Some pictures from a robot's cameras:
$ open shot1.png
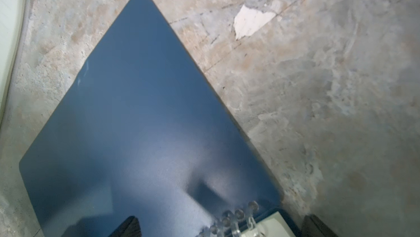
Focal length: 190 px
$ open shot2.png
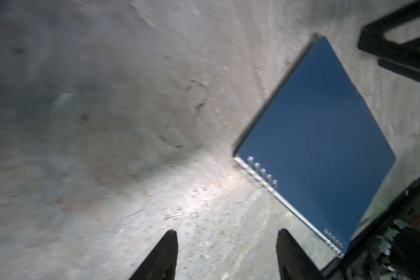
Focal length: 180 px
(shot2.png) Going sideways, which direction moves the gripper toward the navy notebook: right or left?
right

